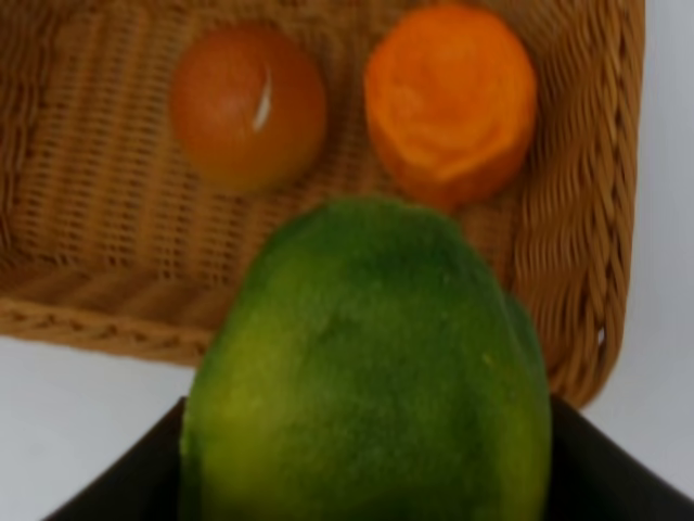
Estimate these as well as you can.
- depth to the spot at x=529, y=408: 3.5 inches
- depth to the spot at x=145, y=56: 13.0 inches
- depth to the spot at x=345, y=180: 12.5 inches
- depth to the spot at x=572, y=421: 4.0 inches
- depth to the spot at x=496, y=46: 10.8 inches
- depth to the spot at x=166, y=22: 13.2 inches
